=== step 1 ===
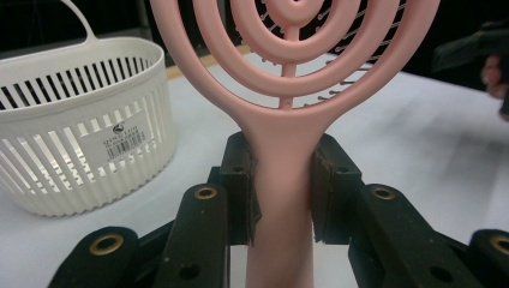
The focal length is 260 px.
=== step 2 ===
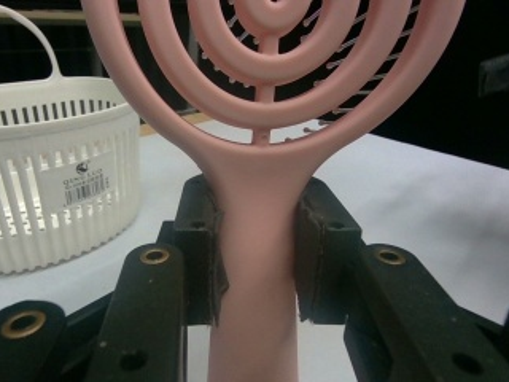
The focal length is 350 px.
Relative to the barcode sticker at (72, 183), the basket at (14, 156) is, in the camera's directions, 2.0 centimeters to the left, 1.4 centimeters up and 2.7 centimeters back.
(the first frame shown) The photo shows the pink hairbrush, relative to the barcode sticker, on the right.
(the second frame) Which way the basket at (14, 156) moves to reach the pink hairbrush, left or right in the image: right.
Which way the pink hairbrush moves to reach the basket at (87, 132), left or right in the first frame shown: left.
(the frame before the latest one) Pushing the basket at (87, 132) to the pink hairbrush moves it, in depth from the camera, closer
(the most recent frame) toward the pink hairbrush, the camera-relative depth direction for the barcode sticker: closer
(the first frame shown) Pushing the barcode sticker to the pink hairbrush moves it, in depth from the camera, closer
